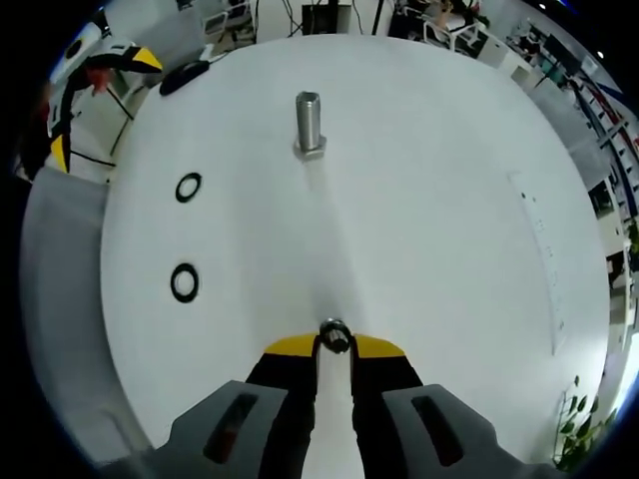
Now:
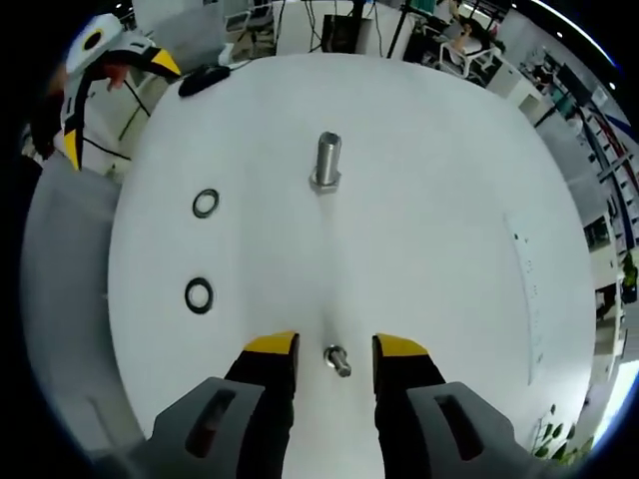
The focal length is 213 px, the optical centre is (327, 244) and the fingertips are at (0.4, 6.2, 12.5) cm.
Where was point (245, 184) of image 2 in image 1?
[227, 162]
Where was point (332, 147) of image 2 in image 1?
[311, 104]
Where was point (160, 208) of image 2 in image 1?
[145, 200]
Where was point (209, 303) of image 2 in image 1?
[195, 290]
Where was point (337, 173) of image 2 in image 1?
[322, 136]
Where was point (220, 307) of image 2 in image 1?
[207, 294]
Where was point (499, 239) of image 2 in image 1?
[505, 201]
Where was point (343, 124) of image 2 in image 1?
[328, 95]
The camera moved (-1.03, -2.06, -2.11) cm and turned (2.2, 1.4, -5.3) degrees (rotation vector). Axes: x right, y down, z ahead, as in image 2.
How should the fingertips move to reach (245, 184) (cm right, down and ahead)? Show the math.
Same point in image 1: (227, 162)
Lens distortion: too large to triangulate
Estimated depth ≈ 21.0 cm
Right of the camera ≈ -8.9 cm
Down from the camera ≈ -6.5 cm
From the fingertips = (right, down, depth) − fingertips = (-8.9, -6.5, 21.0) − (0.4, 6.2, 12.5) = (-9.3, -12.7, 8.5) cm
Between the fingers? no
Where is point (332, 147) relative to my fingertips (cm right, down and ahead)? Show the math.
Same point in image 1: (311, 104)
Lens distortion: too large to triangulate
Estimated depth ≈ 15.6 cm
Right of the camera ≈ 0.4 cm
Down from the camera ≈ -7.7 cm
From the fingertips = (right, down, depth) − fingertips = (0.4, -7.7, 15.6) − (0.4, 6.2, 12.5) = (0.0, -13.9, 3.1) cm
Between the fingers? no
